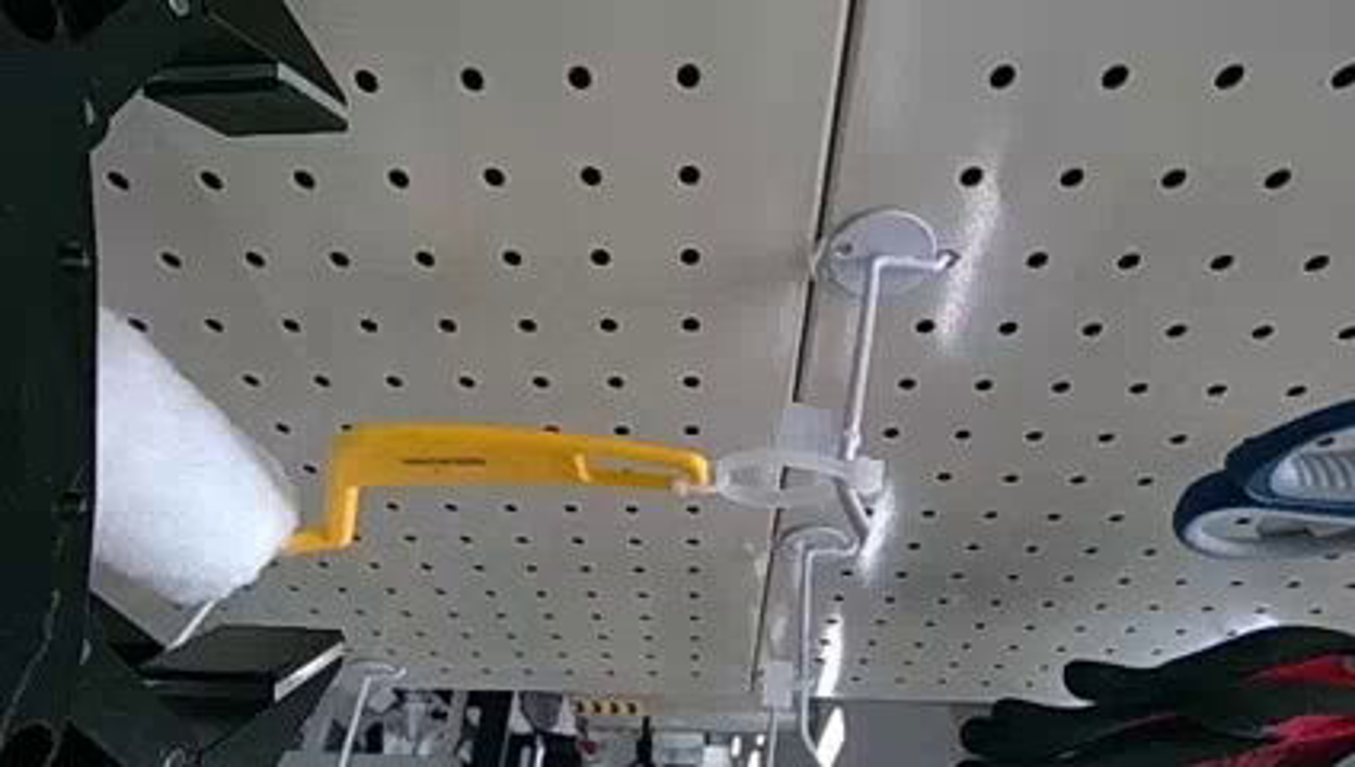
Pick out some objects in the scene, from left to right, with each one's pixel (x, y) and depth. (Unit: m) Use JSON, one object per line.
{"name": "white metal hook", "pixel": [375, 669], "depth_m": 0.474}
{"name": "black red glove", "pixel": [1279, 695], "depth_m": 0.239}
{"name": "blue handled scissors", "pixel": [1289, 490], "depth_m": 0.158}

